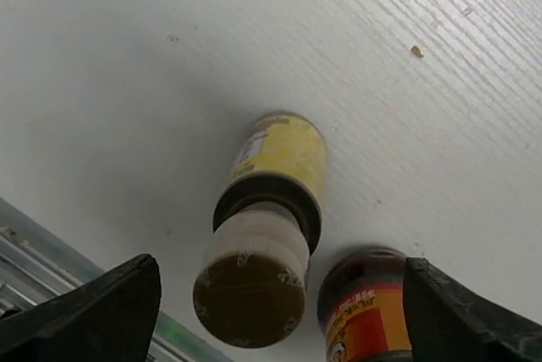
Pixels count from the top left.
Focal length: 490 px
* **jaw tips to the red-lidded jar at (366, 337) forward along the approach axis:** 0.007 m.
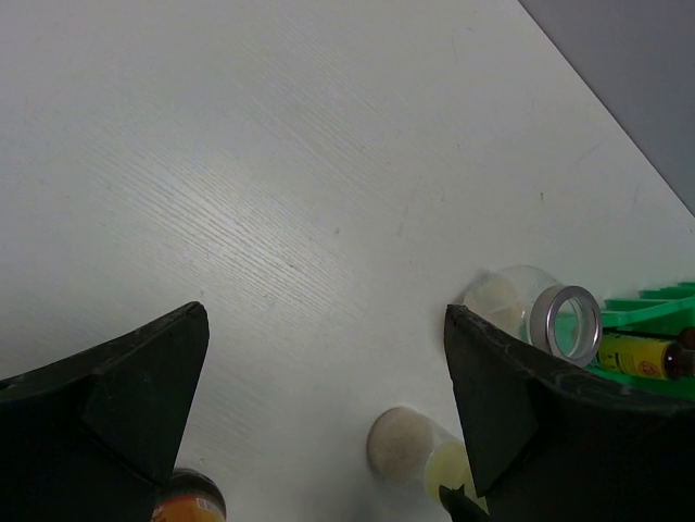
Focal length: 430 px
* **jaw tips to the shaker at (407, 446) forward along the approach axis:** 0.023 m.
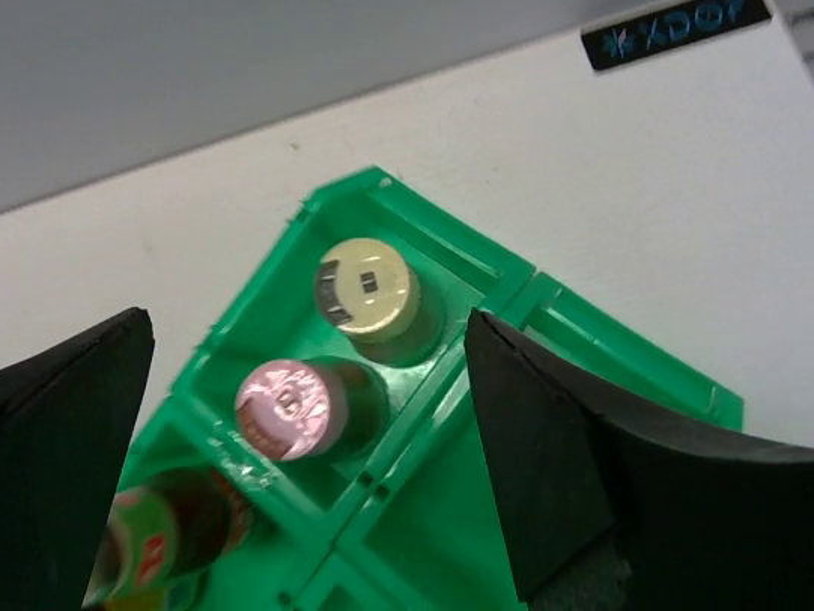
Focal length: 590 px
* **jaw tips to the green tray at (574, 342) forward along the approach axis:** 0.088 m.
